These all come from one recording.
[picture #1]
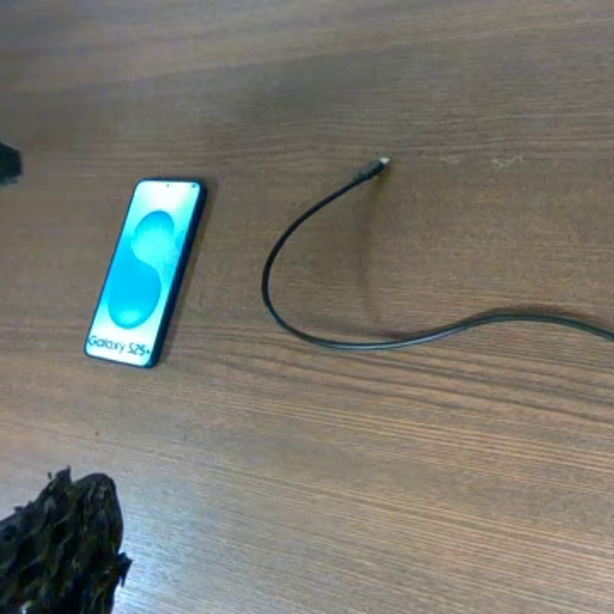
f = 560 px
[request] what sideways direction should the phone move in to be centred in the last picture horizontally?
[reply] right
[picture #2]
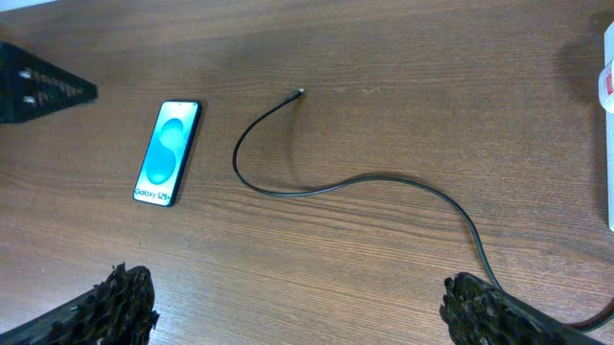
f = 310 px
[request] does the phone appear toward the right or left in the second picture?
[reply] left
